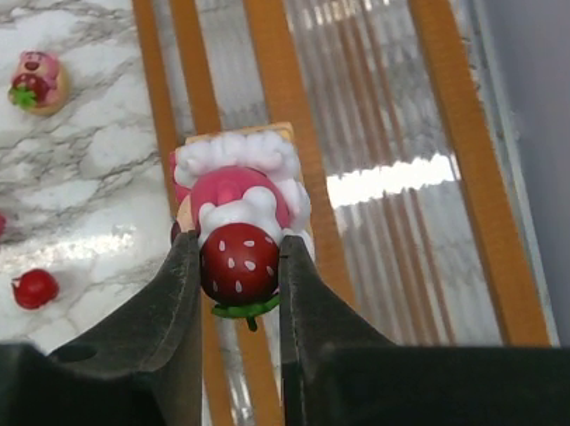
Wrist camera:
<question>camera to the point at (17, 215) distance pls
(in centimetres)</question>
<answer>53.5 centimetres</answer>
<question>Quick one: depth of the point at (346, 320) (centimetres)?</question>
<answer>8.9 centimetres</answer>
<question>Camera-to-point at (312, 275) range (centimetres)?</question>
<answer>11.2 centimetres</answer>
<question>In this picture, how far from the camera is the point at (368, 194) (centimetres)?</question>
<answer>27.7 centimetres</answer>
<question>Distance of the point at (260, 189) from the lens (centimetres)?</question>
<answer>15.1 centimetres</answer>
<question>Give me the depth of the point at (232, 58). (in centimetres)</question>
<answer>57.0 centimetres</answer>
